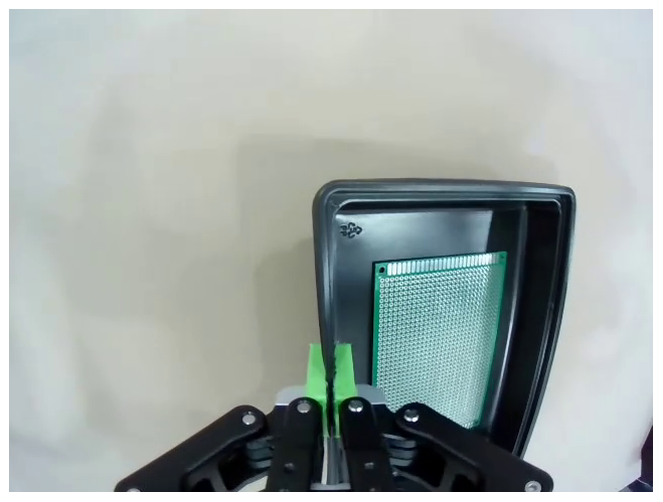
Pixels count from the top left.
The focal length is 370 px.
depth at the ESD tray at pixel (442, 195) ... 0.13 metres
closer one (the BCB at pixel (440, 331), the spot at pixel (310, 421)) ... the spot at pixel (310, 421)
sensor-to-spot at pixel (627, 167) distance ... 0.18 metres
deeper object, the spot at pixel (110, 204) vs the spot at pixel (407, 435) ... the spot at pixel (110, 204)
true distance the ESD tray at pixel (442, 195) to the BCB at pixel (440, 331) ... 0.08 metres
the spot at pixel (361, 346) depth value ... 0.17 metres
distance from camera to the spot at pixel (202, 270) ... 0.17 metres
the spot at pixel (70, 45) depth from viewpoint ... 0.13 metres
